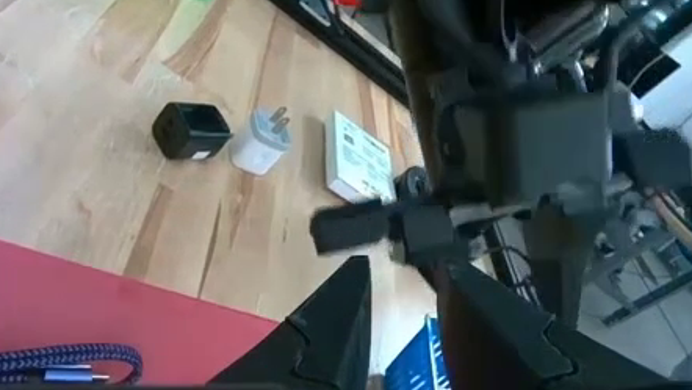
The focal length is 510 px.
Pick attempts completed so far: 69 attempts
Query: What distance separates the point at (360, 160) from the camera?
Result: Approximately 51.3 centimeters.
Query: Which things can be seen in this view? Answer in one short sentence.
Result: There is a black cube-shaped item, a white plug adapter, a white box, a braided cable, a red mat, a blue container and a wooden tabletop.
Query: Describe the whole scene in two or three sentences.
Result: A robot gripper with dark fingers reaches over a light wooden tabletop holding a few small items, including a black cube-shaped item, a white plug adapter and a white box. A red mat with a braided cable on it covers the lower left, and a blue plastic container is near the bottom. Blurry equipment and a pale floor fill the right side.
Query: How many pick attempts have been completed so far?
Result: So far, 69 attempts have been completed.
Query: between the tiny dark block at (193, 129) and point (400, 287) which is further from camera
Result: Point (400, 287).
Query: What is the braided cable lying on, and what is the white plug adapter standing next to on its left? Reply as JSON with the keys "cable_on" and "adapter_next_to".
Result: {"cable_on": "red mat", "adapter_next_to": "black cube-shaped item"}
